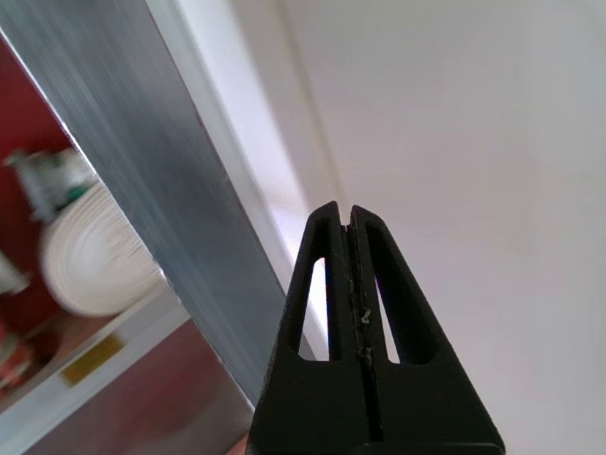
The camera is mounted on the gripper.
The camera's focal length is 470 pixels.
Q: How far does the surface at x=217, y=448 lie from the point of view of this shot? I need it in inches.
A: About 34.3 in
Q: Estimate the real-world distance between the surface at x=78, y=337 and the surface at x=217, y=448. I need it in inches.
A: About 14.1 in
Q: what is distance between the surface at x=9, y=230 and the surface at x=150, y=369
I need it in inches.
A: About 11.4 in
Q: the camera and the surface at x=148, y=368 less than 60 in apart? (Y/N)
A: Y
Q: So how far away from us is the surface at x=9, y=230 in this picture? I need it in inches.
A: About 26.0 in
